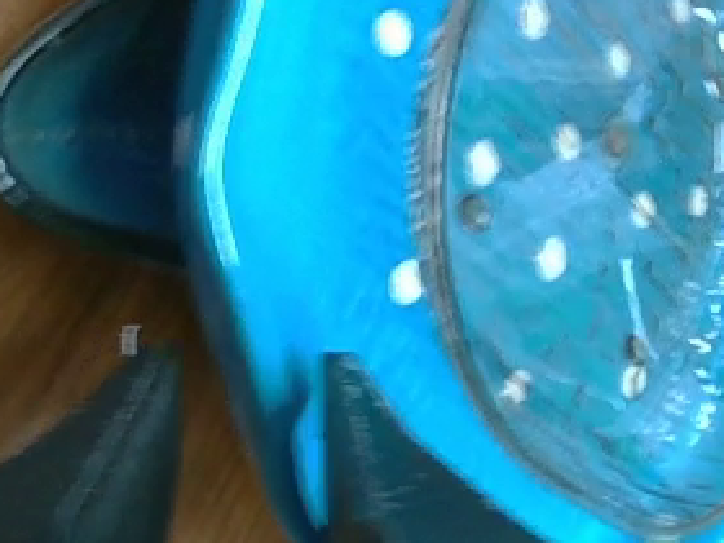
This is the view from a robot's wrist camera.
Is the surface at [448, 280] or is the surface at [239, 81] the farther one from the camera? surface at [448, 280]
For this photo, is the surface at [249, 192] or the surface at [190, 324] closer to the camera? surface at [249, 192]
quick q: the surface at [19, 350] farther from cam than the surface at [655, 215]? no
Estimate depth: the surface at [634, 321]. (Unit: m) 0.217
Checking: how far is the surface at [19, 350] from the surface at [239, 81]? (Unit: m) 0.077
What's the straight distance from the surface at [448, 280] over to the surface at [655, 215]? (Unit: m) 0.069
